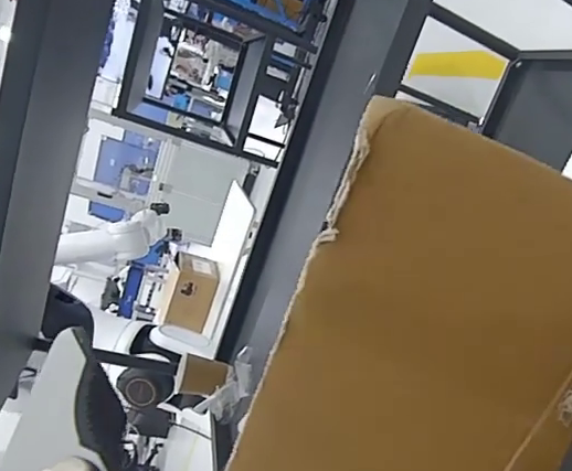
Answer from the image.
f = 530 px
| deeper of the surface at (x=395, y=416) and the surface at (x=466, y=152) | surface at (x=395, y=416) |
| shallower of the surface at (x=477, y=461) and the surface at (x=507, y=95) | surface at (x=477, y=461) |
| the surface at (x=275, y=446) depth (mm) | 235 |
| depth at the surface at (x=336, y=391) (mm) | 223 |
